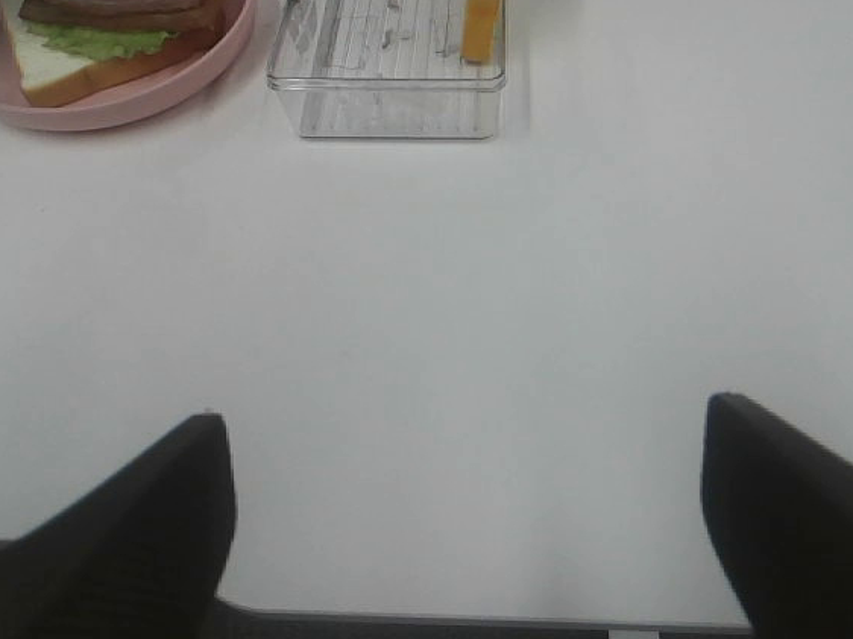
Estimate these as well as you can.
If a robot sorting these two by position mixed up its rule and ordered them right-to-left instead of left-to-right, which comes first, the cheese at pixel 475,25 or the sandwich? the cheese
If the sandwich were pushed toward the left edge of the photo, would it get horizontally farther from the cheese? yes
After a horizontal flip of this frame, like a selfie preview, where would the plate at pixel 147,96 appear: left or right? right
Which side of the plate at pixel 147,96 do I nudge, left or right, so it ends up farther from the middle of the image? right
